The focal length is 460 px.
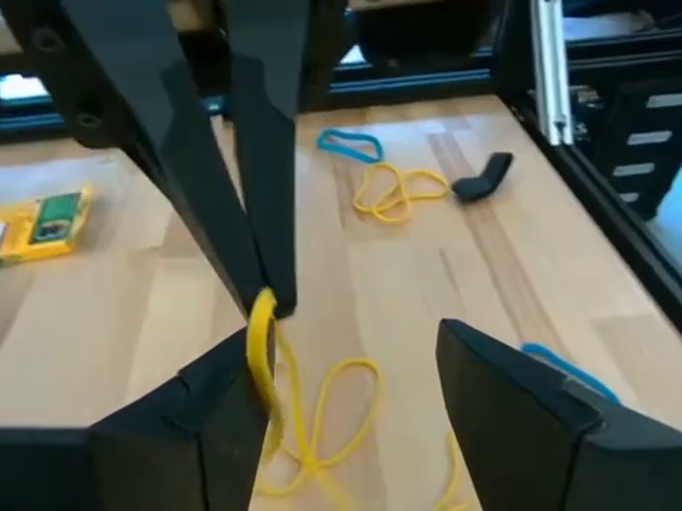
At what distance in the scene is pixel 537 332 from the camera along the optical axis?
0.284 meters

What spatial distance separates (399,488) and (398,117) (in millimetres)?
362

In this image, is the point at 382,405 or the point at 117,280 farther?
the point at 117,280

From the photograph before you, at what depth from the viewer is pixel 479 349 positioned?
8.9cm

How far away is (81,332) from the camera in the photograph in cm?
29.3

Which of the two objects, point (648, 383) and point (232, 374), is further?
point (648, 383)

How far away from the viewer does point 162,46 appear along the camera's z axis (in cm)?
8.9

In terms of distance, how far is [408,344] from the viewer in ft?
0.921

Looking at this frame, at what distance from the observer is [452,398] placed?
0.097 metres

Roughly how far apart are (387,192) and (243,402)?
32.3cm

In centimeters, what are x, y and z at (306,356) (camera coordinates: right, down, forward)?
(-2.1, 6.1, 27.6)

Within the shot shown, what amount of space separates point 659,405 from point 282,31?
0.879ft

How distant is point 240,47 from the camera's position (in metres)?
0.093

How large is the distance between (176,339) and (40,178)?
0.873ft

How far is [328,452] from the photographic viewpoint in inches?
9.26

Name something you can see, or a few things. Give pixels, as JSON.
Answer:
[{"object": "blue band", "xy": [348, 145]}, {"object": "yellow rubber band", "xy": [262, 341]}]

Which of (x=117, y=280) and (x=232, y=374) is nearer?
(x=232, y=374)

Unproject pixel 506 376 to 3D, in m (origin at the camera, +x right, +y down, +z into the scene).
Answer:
(0.027, 0.020, 0.077)
